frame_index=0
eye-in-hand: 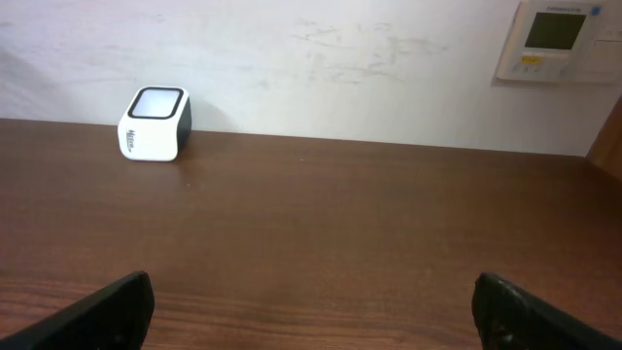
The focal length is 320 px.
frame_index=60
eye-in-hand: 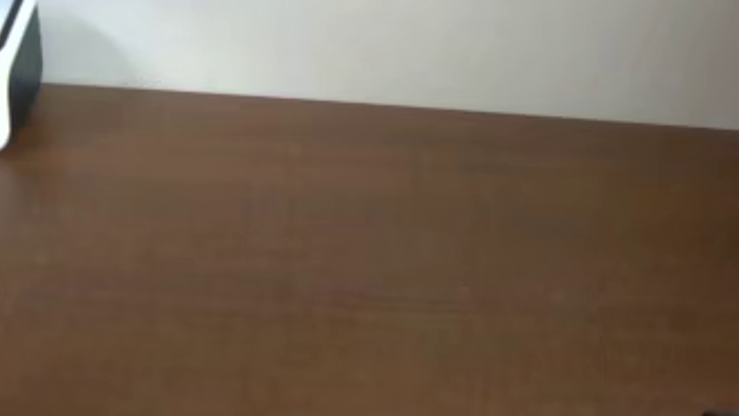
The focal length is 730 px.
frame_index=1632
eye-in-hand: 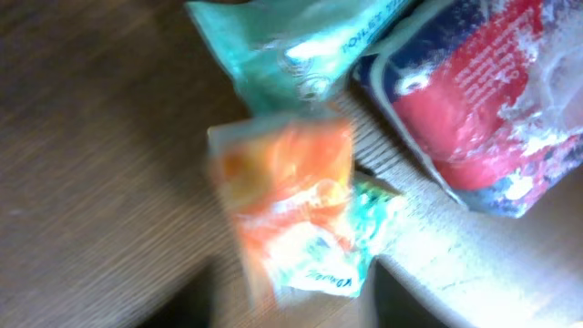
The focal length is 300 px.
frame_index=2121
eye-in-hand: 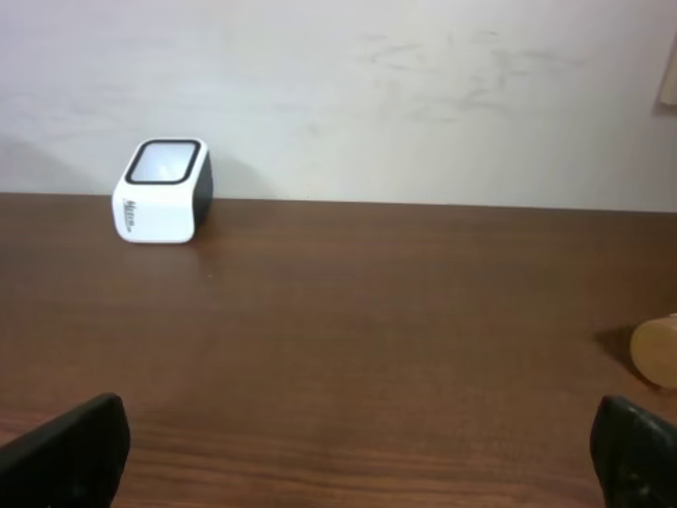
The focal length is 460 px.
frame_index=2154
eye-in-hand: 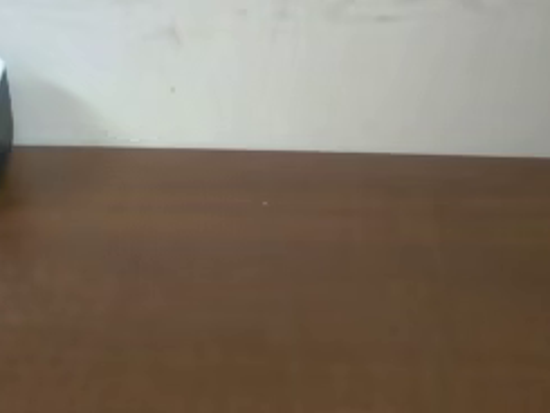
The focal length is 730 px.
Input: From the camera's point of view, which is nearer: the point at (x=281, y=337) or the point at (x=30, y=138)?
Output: the point at (x=281, y=337)
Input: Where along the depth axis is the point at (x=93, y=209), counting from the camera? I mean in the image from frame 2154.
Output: 532 millimeters
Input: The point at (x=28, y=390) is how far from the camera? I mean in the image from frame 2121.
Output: 337 millimeters
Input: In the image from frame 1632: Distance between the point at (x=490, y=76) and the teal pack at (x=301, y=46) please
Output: 81 millimeters
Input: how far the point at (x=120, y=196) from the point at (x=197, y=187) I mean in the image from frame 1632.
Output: 38 millimeters
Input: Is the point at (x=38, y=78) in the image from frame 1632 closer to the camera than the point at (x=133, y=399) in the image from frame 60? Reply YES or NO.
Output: YES
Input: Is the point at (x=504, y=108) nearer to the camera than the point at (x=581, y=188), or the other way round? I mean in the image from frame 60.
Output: the point at (x=581, y=188)
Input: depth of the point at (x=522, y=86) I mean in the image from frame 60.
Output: 631 millimeters
